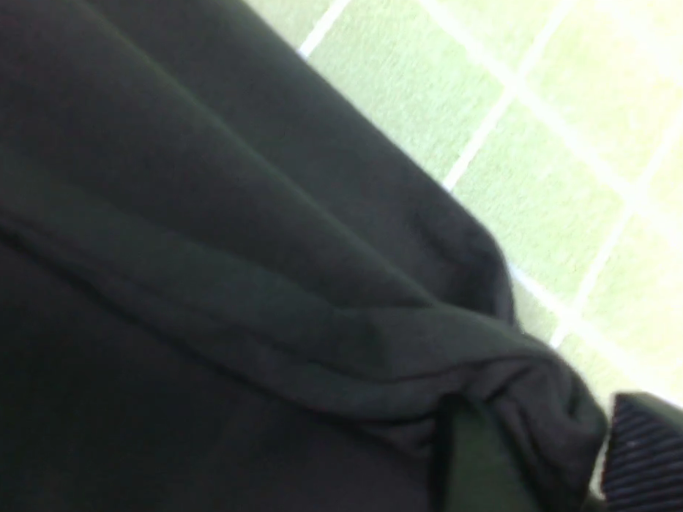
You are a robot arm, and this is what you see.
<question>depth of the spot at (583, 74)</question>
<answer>184mm</answer>
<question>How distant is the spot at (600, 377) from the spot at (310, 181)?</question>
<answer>96mm</answer>
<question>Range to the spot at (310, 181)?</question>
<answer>148mm</answer>
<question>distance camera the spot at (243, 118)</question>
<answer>145mm</answer>
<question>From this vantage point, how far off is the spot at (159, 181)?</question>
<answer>133mm</answer>
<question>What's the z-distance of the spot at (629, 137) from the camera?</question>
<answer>189mm</answer>
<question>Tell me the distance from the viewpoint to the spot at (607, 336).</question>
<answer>182mm</answer>
